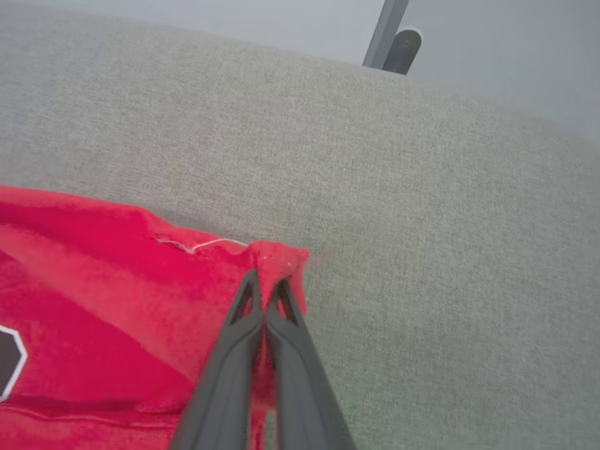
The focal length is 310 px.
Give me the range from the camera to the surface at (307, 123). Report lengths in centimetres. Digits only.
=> 24.7
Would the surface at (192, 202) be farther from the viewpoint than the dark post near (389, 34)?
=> No.
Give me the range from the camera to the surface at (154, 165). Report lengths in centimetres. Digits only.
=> 20.3
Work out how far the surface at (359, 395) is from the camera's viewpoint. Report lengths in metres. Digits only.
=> 0.174
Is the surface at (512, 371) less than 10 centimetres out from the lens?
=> No.
